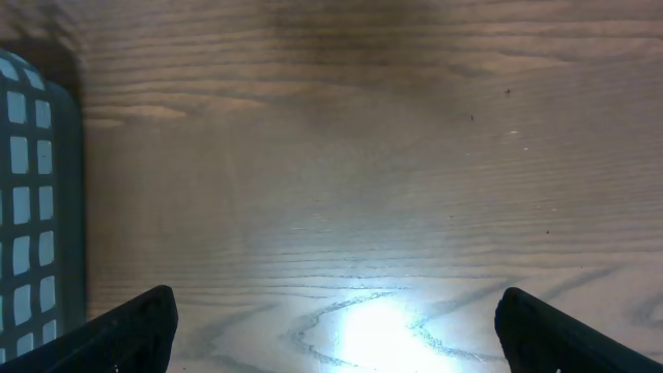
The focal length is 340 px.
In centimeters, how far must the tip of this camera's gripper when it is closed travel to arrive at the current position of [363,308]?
23.0

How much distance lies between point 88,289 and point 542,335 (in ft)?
1.27

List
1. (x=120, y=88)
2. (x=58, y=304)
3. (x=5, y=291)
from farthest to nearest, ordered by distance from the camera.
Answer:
(x=120, y=88) → (x=58, y=304) → (x=5, y=291)

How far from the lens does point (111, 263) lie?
0.32 meters

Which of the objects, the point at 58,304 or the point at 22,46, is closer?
the point at 58,304

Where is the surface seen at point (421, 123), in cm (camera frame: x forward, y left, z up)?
(30.1, -7.7, 5.7)

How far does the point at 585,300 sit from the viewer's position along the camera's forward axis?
296 millimetres

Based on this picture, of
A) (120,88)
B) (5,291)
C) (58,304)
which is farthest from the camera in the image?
(120,88)

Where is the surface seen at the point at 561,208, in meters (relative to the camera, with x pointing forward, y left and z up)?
(0.295, -0.201, -0.019)

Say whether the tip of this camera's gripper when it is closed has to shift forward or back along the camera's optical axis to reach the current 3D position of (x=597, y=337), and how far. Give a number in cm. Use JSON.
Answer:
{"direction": "back", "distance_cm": 3.0}

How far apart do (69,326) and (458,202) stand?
367 mm

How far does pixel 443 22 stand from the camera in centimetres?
29.6

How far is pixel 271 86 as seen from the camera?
30.8cm

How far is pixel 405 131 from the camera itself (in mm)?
302

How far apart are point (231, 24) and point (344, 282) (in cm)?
26.0

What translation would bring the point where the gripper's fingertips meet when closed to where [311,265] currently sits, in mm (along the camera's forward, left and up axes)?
(216, 20, -38)

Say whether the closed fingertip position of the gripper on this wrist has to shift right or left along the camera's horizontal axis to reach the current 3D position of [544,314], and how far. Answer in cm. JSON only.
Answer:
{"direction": "right", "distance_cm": 4.8}

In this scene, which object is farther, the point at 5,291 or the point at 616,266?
the point at 616,266

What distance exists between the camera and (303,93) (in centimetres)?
30.7

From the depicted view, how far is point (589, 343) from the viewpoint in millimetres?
63

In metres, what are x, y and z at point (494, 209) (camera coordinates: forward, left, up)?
(0.299, -0.143, -0.020)

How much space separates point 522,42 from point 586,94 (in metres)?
0.07

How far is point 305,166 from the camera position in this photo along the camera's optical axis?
12.16 inches

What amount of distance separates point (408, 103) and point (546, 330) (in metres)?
0.25

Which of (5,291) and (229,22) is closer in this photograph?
(5,291)

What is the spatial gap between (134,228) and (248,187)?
0.392 feet

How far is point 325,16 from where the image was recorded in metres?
0.30
